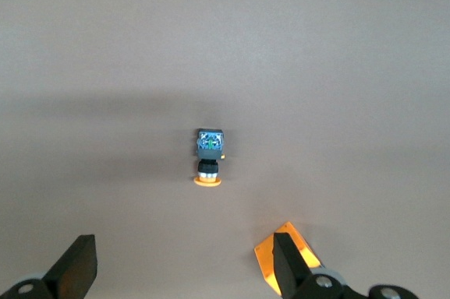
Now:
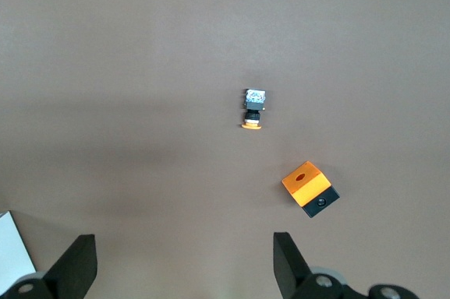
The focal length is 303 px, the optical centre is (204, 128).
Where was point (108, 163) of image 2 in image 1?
[14, 235]
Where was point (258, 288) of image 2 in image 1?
out of view
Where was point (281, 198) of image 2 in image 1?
[255, 269]
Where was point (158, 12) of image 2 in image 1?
[67, 27]
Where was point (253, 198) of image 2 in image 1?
[217, 271]
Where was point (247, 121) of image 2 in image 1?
[201, 175]
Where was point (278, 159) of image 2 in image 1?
[248, 220]
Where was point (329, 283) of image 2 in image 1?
on the gripper
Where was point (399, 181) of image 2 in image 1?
[411, 241]
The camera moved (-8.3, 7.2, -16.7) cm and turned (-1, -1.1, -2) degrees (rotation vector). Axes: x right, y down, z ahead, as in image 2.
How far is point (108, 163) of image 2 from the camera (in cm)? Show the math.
In image 1: (14, 235)
Lens distortion: small
Corrected for the turn = (14, 235) rotated by (1, 1.1, 2) degrees = (20, 221)
Disparity in x = 20 − 108 = -88 px
Pixels from centre = 20 − 204 = -184 px
Depth = (focal length × move right − pixels from centre × move ahead) ÷ disparity = (303 × (-8.3) − (-184) × (-16.7)) ÷ (-88) = (-2514.9 − 3072.8) ÷ (-88) = -5587.7 ÷ (-88) = 63.5 cm
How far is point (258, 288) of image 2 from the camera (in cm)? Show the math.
In image 1: out of view, so can't triangulate
Estimated depth ≈ 70.2 cm
